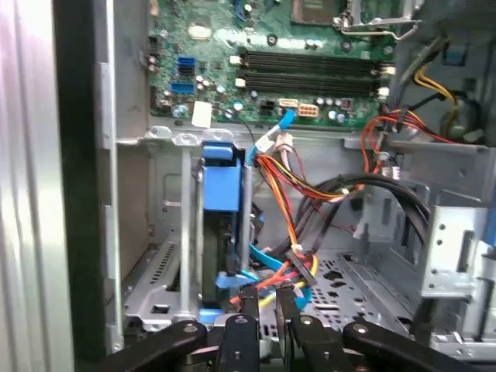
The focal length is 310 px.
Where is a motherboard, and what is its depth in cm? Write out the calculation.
Pixel: (256, 58)
Edges: (147, 55), (390, 67)
Apparent span = sqrt((390 - 147)^2 + (67 - 55)^2) = 243 px
Real span ≈ 24.1 cm
Distance from the camera = focal length * real span / apparent span = 310 * 24.1 / 243 = 30.7 cm
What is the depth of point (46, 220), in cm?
16.7
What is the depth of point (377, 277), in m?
0.32
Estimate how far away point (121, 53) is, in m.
0.24
